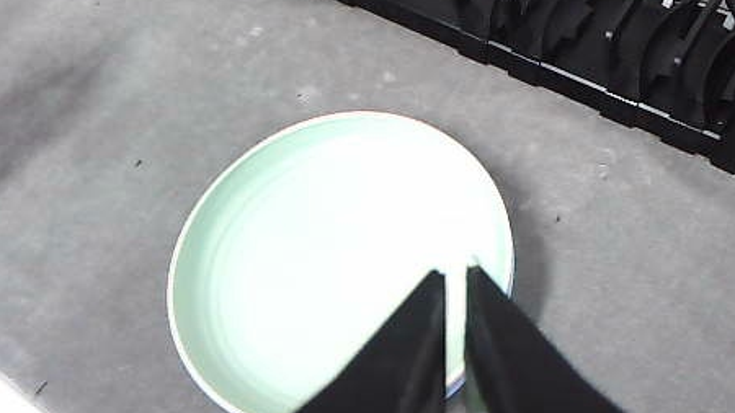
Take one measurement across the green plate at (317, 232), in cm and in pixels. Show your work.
True size ≈ 20.4 cm
Edge pixels: (168, 298), (509, 230)
Size in the image = √((509 - 168)² + (298 - 230)²) = 348 px
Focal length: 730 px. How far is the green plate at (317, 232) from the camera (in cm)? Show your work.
Depth = focal length × true size / size in the image = 730 × 20.4 / 348 = 42.8 cm
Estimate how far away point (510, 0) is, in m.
0.49
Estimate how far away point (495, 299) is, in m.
0.11
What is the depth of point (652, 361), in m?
0.41
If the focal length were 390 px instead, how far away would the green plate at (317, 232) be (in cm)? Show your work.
Depth = focal length × true size / size in the image = 390 × 20.4 / 348 = 22.9 cm
